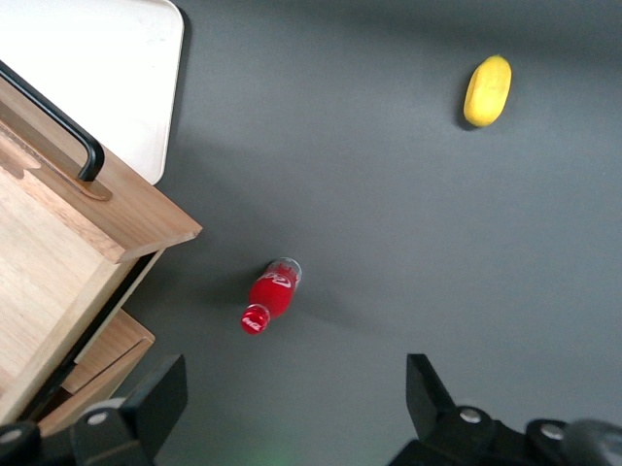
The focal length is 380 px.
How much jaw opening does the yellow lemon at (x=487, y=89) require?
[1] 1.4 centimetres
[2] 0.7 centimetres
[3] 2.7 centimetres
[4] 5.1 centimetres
4

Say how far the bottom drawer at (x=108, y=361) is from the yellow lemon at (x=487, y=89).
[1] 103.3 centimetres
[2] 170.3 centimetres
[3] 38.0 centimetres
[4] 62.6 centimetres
4

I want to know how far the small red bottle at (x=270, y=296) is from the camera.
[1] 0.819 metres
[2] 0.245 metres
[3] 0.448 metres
3

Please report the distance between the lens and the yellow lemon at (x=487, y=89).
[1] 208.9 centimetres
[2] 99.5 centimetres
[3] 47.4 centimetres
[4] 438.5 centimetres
3

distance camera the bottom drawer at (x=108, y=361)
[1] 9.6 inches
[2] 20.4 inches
2

